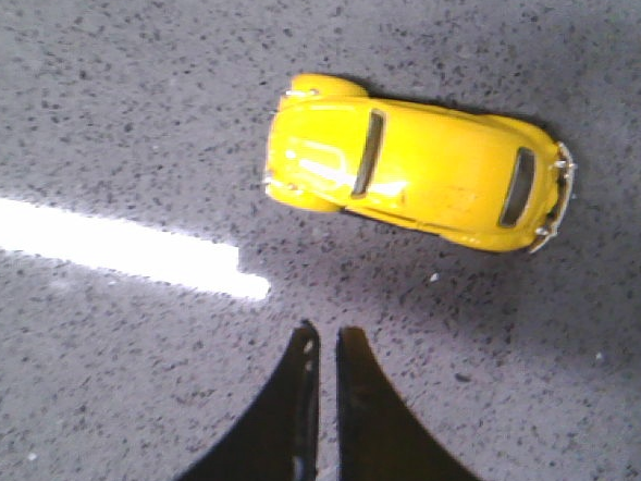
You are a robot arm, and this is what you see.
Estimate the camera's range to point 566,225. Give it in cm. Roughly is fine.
21 cm.

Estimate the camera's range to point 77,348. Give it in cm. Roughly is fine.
23 cm.

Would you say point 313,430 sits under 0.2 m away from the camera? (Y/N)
Y.

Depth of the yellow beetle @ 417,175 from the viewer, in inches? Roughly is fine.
7 in.

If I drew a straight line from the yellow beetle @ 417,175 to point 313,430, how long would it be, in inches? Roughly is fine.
3 in.

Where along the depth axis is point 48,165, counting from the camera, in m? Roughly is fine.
0.22 m.

